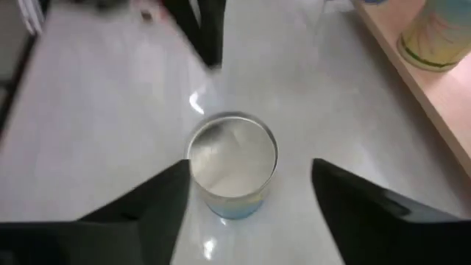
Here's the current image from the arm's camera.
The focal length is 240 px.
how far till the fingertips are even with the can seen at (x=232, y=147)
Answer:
I'd say 6.6 centimetres.
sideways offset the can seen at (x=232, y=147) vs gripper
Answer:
My estimate is 1.2 centimetres to the left.
